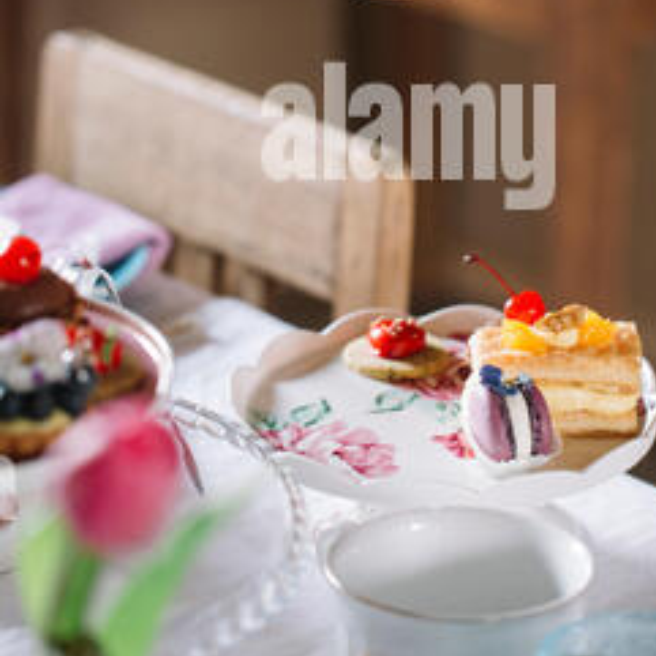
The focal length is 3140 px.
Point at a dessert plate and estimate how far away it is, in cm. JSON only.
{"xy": [406, 425], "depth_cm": 142.4}
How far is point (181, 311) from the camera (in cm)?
168.2
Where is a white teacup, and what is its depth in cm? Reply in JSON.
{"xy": [453, 616], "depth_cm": 121.5}
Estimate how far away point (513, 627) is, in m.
1.211
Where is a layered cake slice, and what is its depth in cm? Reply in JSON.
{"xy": [572, 368], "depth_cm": 139.4}
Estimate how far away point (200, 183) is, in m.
1.856
